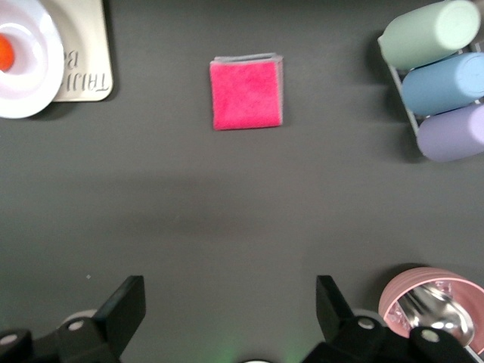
The true width of the cloth is 0.122 metres.
The estimated depth of the cloth from the camera is 0.495 metres.
The depth of the plate is 0.525 metres.
